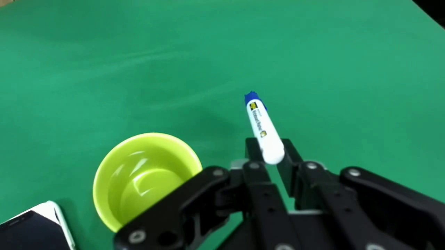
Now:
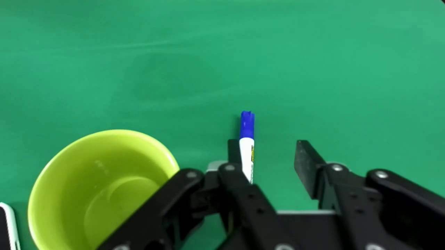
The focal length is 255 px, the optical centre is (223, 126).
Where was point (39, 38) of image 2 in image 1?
[48, 54]
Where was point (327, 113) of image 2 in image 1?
[308, 99]
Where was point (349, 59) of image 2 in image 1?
[325, 49]
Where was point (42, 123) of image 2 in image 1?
[68, 130]
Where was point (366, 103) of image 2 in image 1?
[341, 88]
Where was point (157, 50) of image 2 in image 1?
[156, 56]
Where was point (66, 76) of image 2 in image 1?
[80, 88]
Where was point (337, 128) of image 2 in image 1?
[317, 112]
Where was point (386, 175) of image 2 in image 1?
on the gripper
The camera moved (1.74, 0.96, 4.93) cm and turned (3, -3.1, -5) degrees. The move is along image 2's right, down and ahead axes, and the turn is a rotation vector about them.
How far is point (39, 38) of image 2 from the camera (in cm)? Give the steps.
Same point in image 1: (48, 54)
Lens distortion: small
Corrected for the turn = (48, 54) rotated by (-3, 3.1, 5) degrees = (76, 57)
Parallax in x = 76 − 39 = 37 px
Pixels from centre = 76 − 223 = -147 px
Depth = (focal length × move right − pixels from centre × move ahead) / parallax = (255 × 1.74 − (-147) × 4.93) / 37 = (443.7 − (-724.71)) / 37 = 1168.41 / 37 = 31.6 cm
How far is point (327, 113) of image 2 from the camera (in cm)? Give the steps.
Same point in image 1: (308, 99)
Lens distortion: small
Corrected for the turn = (308, 99) rotated by (-3, 3.1, 5) degrees = (325, 120)
Parallax in y = 120 − 113 = 7 px, too small to triangulate
Depth ≈ 34.2 cm
